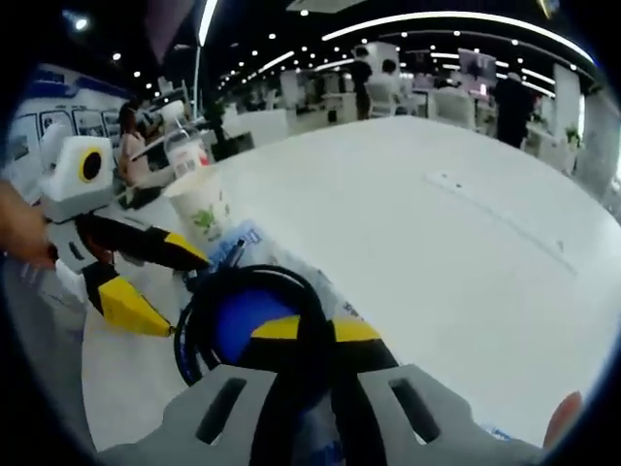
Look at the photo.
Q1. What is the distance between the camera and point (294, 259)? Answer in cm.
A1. 17.2

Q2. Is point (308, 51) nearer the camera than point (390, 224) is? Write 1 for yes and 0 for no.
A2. 0

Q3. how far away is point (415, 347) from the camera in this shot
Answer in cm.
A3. 10.9

